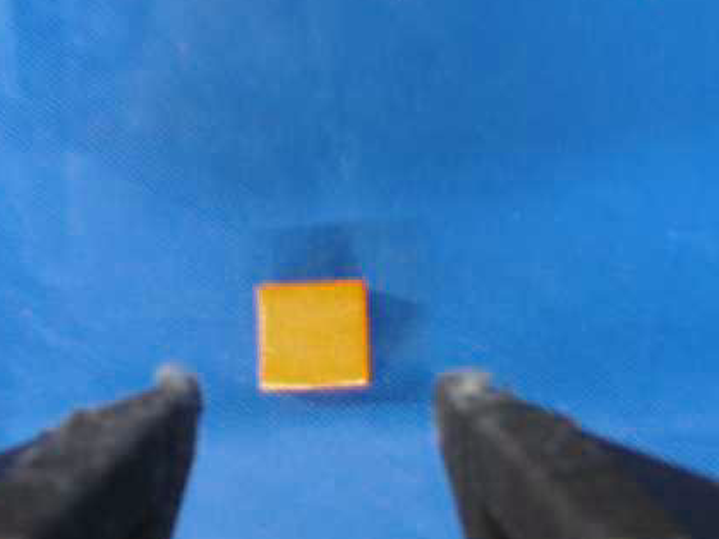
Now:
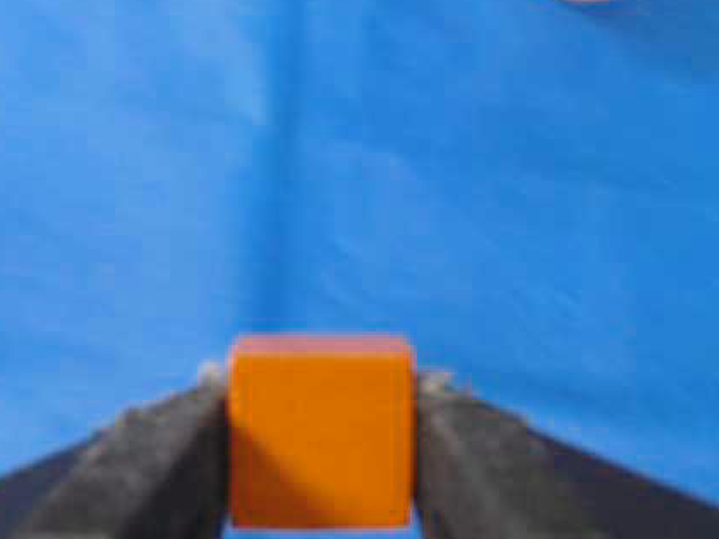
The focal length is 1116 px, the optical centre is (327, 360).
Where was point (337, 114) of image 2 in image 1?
[1, 125]
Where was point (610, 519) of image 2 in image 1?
on the gripper
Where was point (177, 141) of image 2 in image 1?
out of view
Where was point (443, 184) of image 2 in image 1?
[150, 181]
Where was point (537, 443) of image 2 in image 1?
on the gripper
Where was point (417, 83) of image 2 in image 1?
[92, 66]
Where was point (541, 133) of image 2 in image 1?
[257, 92]
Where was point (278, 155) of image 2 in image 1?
out of view
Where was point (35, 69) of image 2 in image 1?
out of view
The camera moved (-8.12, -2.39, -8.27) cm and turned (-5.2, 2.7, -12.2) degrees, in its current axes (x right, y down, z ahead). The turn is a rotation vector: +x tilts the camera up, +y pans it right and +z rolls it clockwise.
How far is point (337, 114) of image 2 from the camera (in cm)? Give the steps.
Same point in image 1: (1, 125)
Lens distortion: small
Corrected for the turn = (1, 125) rotated by (5.2, -2.7, 12.2) degrees = (5, -59)
Disparity in x = 5 - 337 = -332 px
Pixels from centre = 5 - 327 = -322 px
Depth = (focal length * move right - pixels from centre * move ahead) / disparity = (1116 * (-8.12) - (-322) * (-8.27)) / (-332) = (-9061.92 - 2662.94) / (-332) = -11724.86 / (-332) = 35.3 cm
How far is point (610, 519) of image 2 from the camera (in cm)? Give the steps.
Same point in image 1: it moves with the camera, so can't triangulate
Depth: about 9.3 cm
